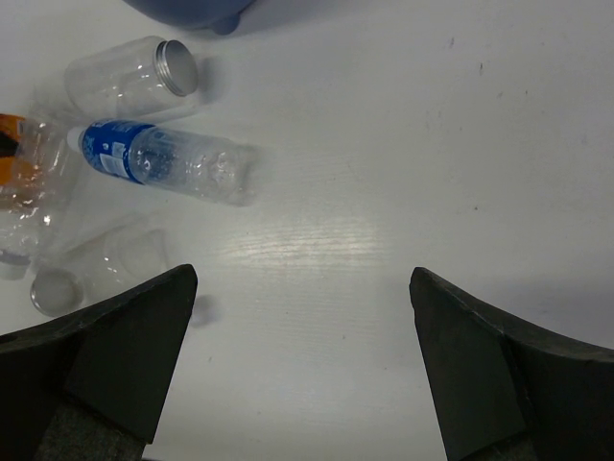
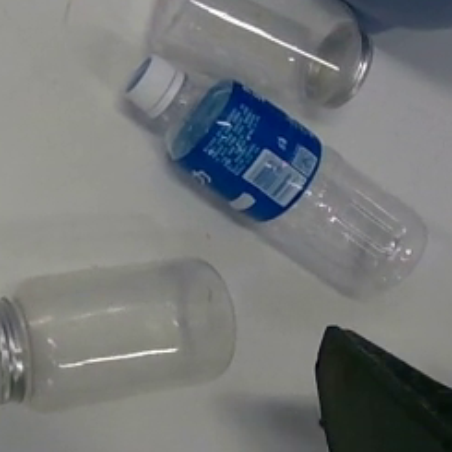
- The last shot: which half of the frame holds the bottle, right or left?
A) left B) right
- B
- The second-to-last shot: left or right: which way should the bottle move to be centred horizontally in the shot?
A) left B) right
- B
